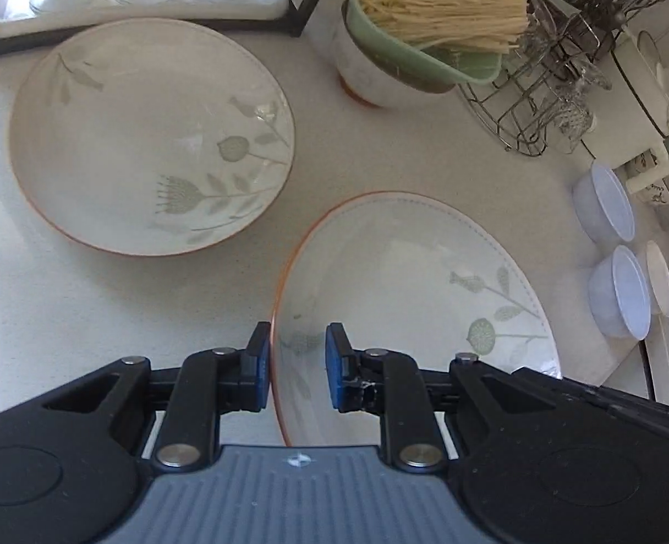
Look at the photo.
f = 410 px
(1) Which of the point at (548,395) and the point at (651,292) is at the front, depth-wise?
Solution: point at (548,395)
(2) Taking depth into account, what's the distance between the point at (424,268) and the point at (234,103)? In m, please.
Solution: 0.172
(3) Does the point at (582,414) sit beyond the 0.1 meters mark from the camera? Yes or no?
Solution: No.
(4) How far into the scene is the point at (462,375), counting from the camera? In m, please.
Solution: 0.097
